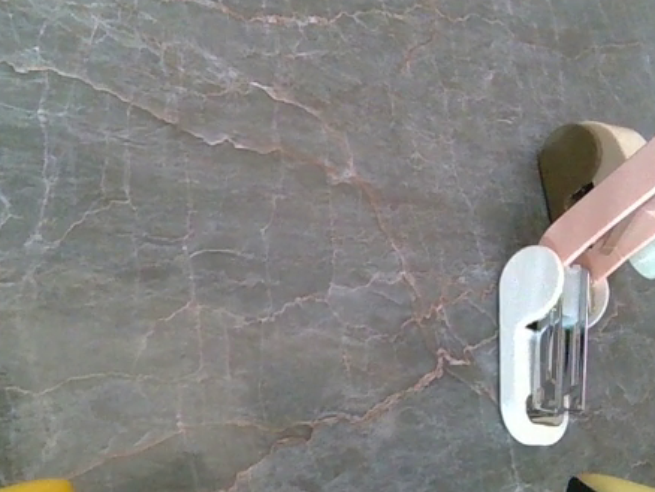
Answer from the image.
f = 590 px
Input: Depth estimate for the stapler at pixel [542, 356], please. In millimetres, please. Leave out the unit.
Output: 200
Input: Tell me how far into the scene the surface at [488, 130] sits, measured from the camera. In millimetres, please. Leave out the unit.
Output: 234
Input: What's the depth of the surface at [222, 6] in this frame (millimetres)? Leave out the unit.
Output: 179
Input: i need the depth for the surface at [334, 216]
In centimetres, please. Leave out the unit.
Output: 18.2
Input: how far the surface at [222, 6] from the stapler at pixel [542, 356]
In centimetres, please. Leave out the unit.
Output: 15.2
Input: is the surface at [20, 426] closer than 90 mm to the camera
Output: no
